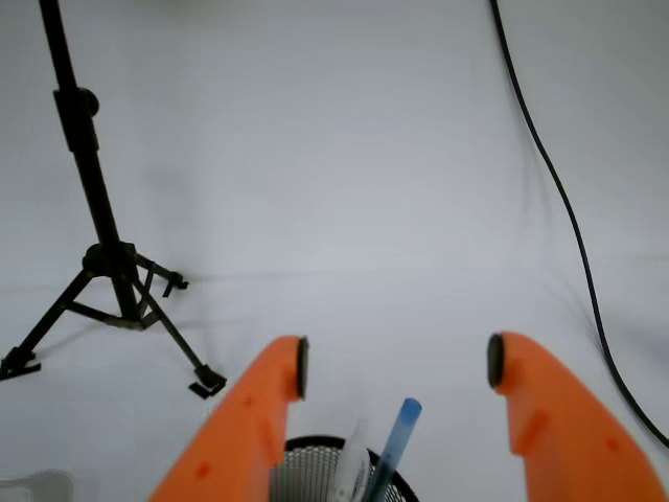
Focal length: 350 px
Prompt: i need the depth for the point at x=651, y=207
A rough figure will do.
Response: 522 millimetres

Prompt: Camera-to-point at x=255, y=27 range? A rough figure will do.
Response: 328 millimetres

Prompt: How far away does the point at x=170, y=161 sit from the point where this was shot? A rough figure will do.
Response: 365 millimetres

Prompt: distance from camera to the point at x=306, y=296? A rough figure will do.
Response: 426 millimetres

